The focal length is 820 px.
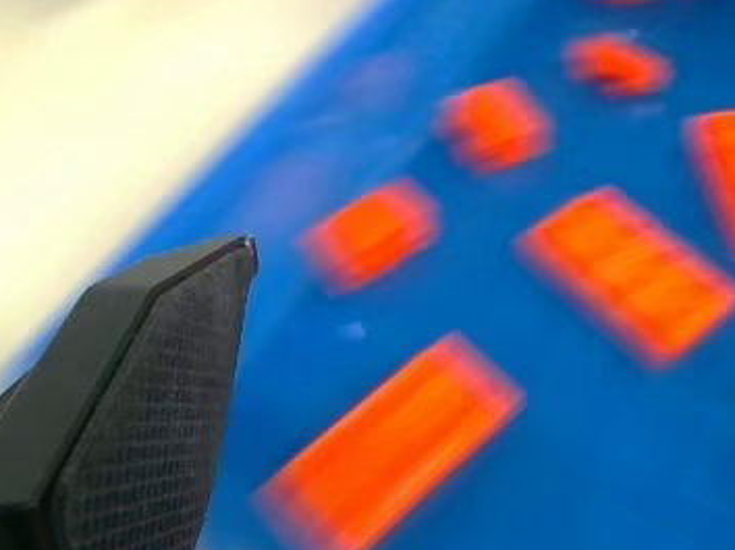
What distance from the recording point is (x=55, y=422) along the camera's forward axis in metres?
0.065

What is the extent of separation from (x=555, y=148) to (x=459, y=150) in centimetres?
3.4

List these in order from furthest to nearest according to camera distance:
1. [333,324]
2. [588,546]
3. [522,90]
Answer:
[522,90], [333,324], [588,546]

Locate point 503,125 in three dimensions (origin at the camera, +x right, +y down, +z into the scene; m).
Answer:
(0.047, -0.051, 0.275)

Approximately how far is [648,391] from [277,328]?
0.347ft

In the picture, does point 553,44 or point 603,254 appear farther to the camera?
point 553,44

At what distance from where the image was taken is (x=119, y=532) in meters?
0.069

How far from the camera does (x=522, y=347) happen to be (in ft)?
0.763

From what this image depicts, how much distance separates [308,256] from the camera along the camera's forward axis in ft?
0.831

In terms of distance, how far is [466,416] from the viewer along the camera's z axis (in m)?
0.215

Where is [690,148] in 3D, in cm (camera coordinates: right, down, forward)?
(11.3, -4.4, 27.3)

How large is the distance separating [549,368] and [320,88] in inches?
4.09

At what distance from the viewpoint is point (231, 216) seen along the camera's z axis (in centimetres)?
22.8

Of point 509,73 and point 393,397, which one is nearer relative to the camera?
point 393,397

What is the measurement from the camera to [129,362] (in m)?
0.070

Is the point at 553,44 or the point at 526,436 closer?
the point at 526,436

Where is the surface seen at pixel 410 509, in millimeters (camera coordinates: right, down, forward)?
(11, 58, 208)

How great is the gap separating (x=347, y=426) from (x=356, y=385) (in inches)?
0.67

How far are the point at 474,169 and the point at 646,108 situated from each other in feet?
0.234

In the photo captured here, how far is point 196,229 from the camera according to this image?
0.220 m

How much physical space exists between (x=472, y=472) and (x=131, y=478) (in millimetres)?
153

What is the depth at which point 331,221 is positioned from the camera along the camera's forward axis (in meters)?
0.254

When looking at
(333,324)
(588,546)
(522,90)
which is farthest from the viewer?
(522,90)
